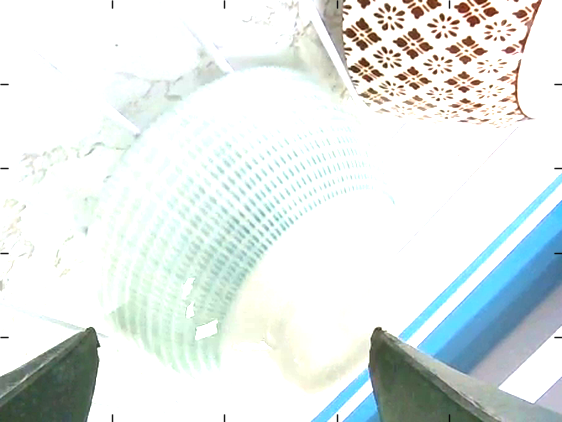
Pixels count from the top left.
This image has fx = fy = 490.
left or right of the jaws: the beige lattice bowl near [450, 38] Right
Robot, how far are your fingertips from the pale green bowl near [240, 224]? 1.7 inches
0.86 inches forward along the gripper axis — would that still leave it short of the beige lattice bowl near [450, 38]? Yes
